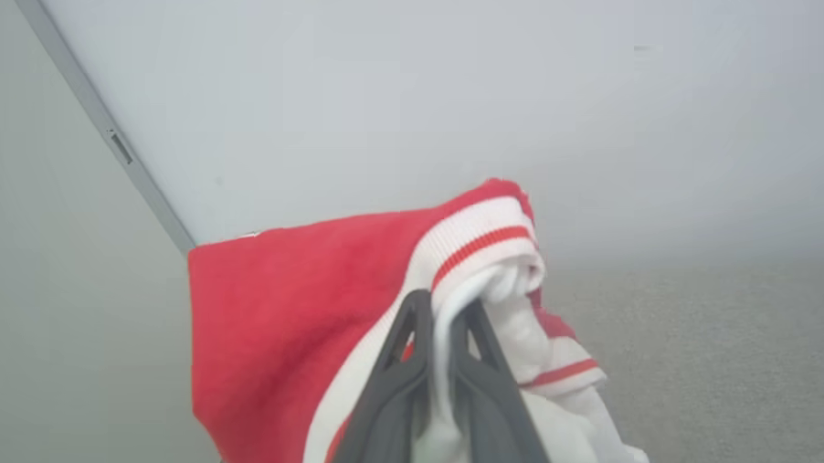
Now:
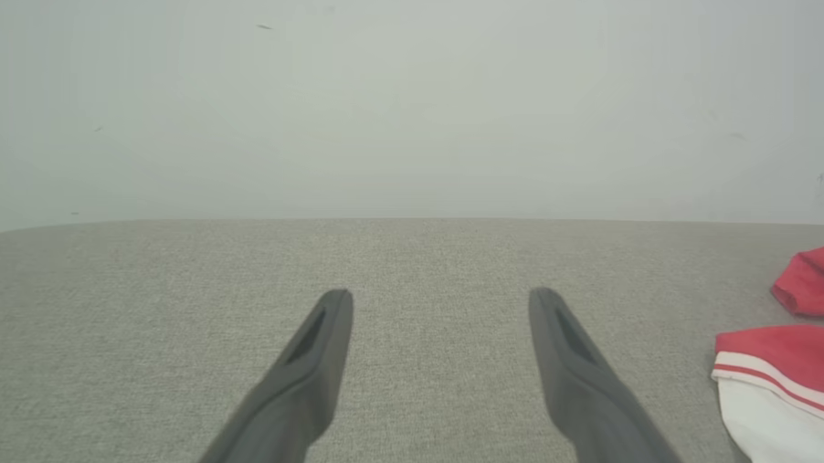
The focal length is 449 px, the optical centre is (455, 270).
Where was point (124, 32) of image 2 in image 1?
[511, 80]
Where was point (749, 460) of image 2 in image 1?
out of view
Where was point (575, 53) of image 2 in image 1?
out of view
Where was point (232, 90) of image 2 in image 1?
[615, 125]
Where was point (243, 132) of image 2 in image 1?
[618, 167]
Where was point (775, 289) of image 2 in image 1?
out of view
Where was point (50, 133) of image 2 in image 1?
[430, 185]
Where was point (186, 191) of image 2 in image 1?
[548, 227]
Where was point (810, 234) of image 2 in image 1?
out of view
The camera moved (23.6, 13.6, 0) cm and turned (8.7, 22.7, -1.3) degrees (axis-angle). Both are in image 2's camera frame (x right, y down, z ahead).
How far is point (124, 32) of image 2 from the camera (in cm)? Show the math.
Match in image 1: (511, 80)
Lens distortion: too large to triangulate
Depth ≈ 47.9 cm
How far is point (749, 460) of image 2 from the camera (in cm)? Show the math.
Match in image 1: out of view, so can't triangulate
Depth ≈ 22.7 cm
